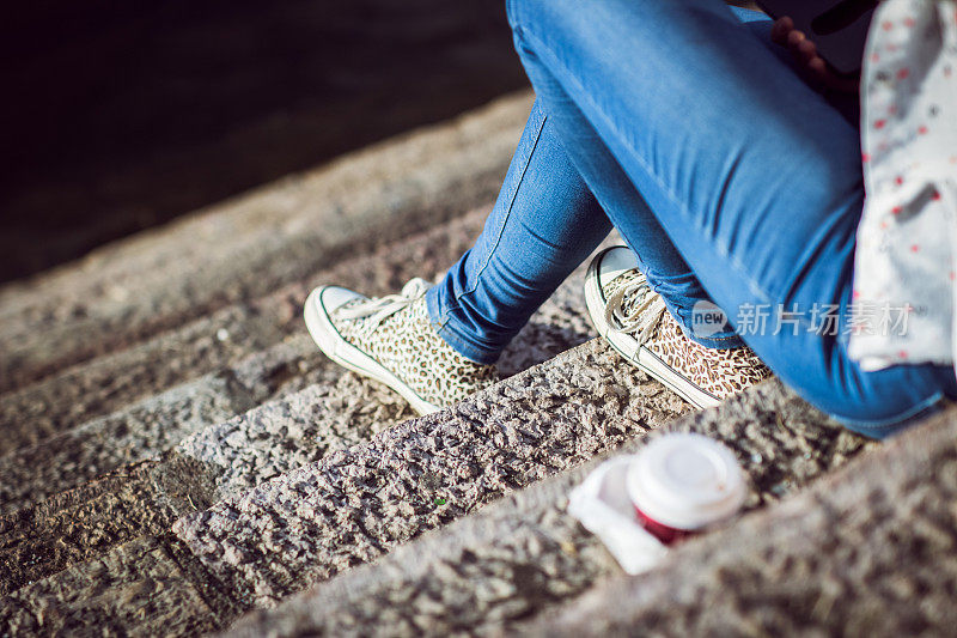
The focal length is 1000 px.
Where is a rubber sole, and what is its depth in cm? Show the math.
Position in the image: (635, 348)
Edges: (585, 274), (700, 408)
Span in pixels = sqrt((700 - 585)^2 + (408 - 274)^2) = 177 px
True span: about 19.7 cm
Distance = focal length * true span / span in pixels = 1000 * 19.7 / 177 = 111.3 cm
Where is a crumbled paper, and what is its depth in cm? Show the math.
Position in the image: (615, 516)
Edges: (591, 473), (645, 571)
Span in pixels = sqrt((645 - 591)^2 + (571 - 473)^2) = 112 px
True span: about 9.3 cm
Distance = focal length * true span / span in pixels = 1000 * 9.3 / 112 = 83.0 cm
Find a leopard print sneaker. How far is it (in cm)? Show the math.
Position in the image: (662, 335)
Edges: (587, 273), (736, 393)
Span in pixels = sqrt((736 - 587)^2 + (393 - 273)^2) = 191 px
True span: about 21.2 cm
Distance = focal length * true span / span in pixels = 1000 * 21.2 / 191 = 111.0 cm
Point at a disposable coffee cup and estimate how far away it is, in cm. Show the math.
Position in the image: (684, 485)
Edges: (629, 497), (742, 473)
Span in pixels = sqrt((742 - 629)^2 + (497 - 473)^2) = 116 px
True span: about 9.1 cm
Distance = focal length * true span / span in pixels = 1000 * 9.1 / 116 = 78.4 cm
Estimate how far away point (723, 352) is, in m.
1.055
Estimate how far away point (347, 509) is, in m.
1.004
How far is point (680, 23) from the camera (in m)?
0.863
